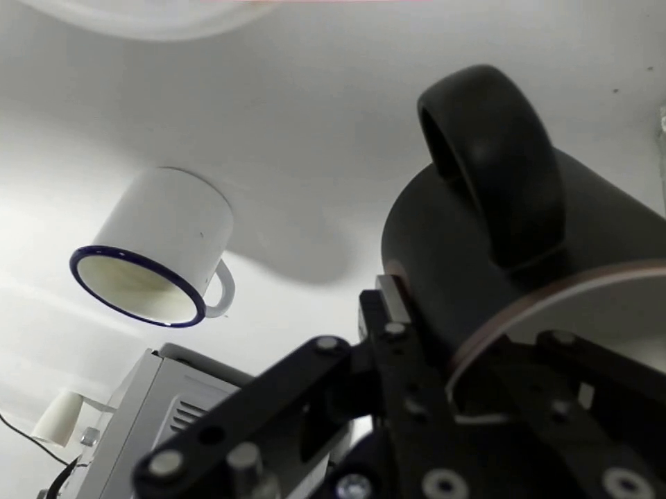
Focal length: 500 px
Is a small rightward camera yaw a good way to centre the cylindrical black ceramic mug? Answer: Yes
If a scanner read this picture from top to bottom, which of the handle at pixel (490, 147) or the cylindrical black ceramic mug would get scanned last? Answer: The cylindrical black ceramic mug
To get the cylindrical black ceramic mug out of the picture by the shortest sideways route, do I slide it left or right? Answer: Right
